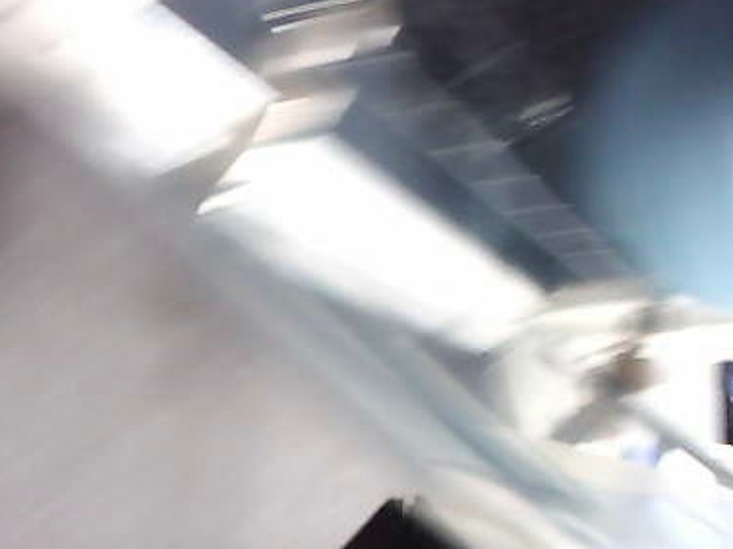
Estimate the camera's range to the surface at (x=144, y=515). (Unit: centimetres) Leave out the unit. 24.4
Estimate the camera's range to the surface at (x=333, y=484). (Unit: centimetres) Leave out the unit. 32.0
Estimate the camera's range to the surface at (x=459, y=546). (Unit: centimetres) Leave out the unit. 10.9
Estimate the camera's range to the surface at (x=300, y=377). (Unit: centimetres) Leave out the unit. 30.9
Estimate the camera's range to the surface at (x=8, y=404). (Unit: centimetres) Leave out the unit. 21.4
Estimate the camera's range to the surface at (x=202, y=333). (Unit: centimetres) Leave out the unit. 27.1
